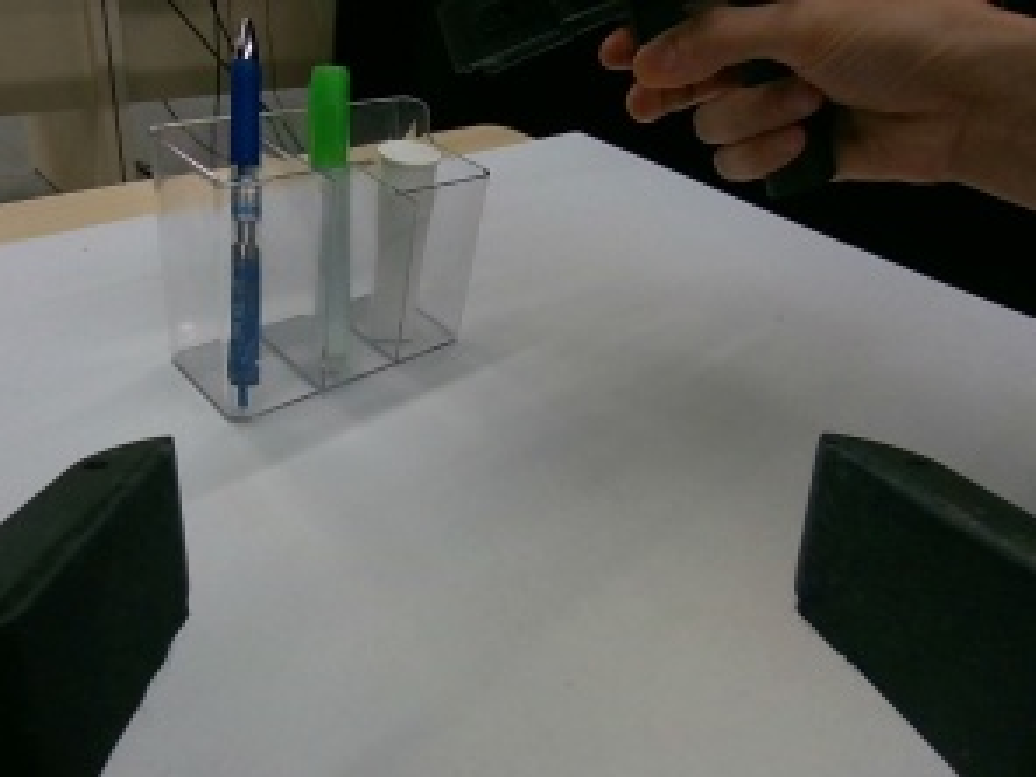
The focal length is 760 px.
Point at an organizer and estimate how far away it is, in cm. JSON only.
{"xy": [369, 222], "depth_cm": 29.1}
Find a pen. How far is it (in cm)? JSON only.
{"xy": [246, 82], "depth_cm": 28.5}
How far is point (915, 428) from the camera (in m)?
0.370
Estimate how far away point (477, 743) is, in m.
0.212
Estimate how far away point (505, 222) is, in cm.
50.3
